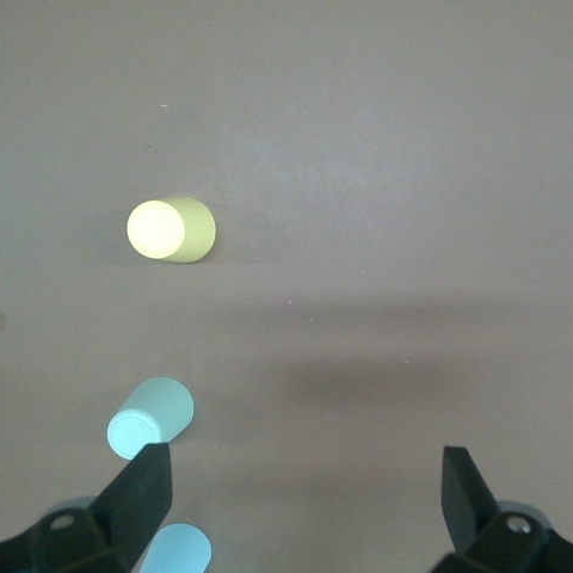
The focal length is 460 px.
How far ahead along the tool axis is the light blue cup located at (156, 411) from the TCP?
314 mm

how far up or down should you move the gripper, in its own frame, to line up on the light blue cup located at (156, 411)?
107 mm down

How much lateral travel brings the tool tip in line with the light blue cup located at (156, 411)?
182 mm left

